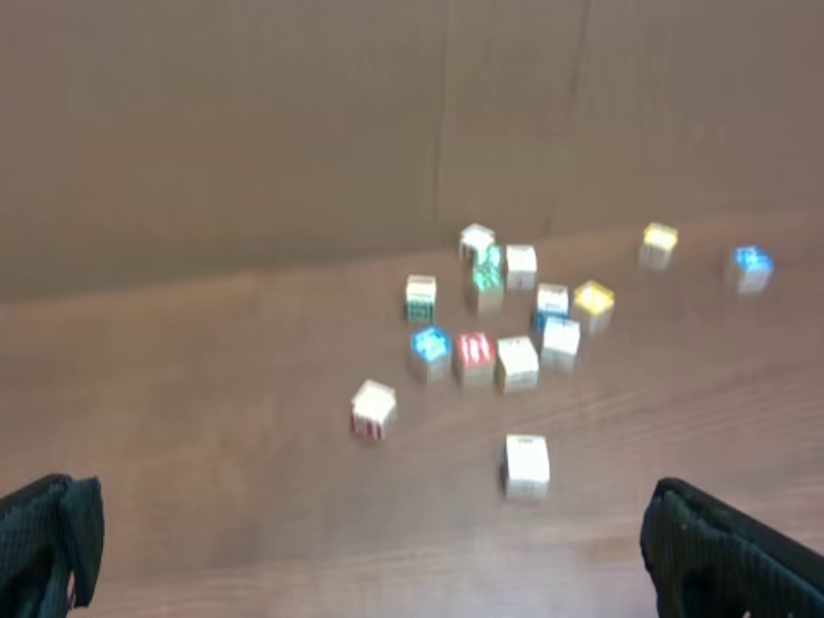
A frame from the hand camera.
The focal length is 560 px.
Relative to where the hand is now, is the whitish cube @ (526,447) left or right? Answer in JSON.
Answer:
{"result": "right"}
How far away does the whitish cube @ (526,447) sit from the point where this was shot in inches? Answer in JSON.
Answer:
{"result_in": 17.4}
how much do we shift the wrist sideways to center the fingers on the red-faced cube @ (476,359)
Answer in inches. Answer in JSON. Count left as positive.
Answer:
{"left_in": -4.6}
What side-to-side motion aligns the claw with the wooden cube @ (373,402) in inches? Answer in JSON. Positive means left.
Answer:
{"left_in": -0.8}
